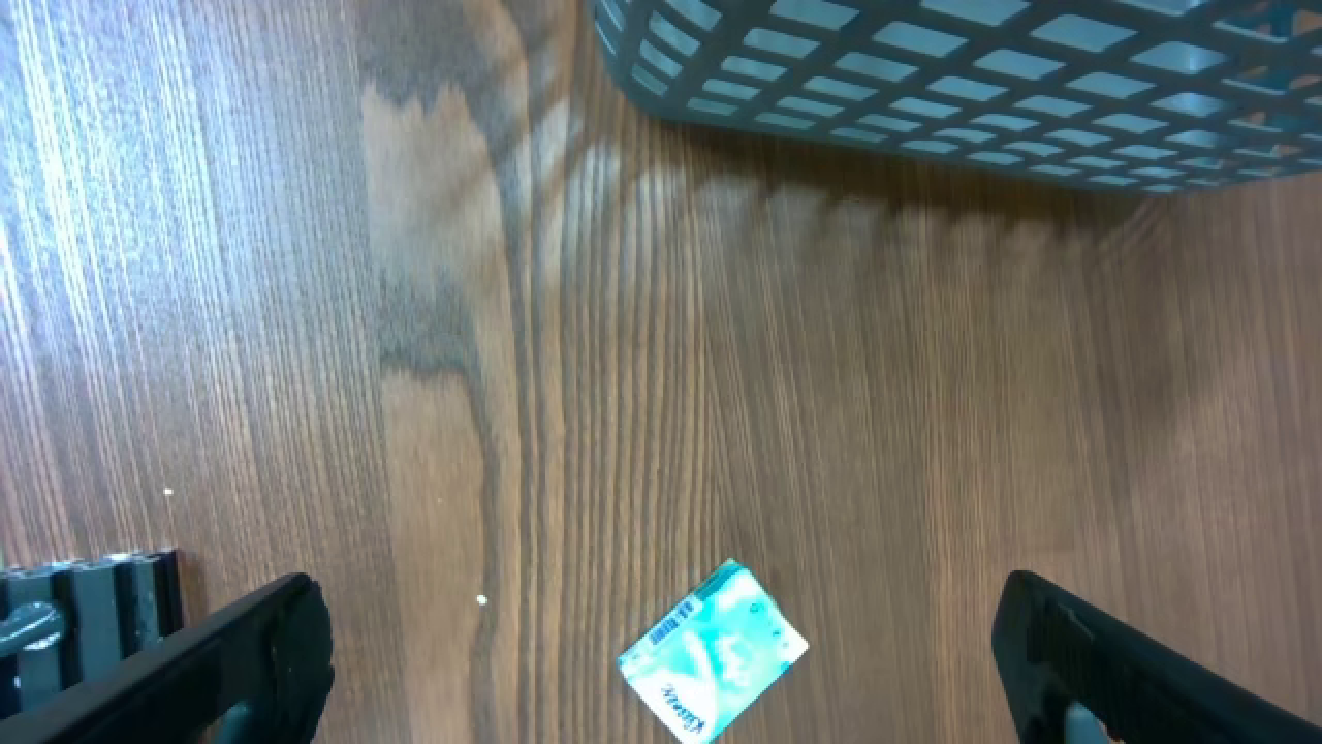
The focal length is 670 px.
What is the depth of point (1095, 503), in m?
0.397
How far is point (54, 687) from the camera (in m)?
0.247
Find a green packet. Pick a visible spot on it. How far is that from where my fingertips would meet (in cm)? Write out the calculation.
Where the fingertips would meet: pixel (656, 611), depth ≈ 9.5 cm
Green packet: pixel (724, 647), depth ≈ 30.8 cm
Ahead = object depth - fingertip depth = 30.8 - 9.5 = 21.3 cm
Right of the fingertips ≈ 2.9 cm
Down from the fingertips ≈ 9.2 cm
Total distance = √(ahead² + right² + down²) = √(21.3² + 2.9² + 9.2²) = 23.4 cm
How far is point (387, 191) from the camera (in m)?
0.296
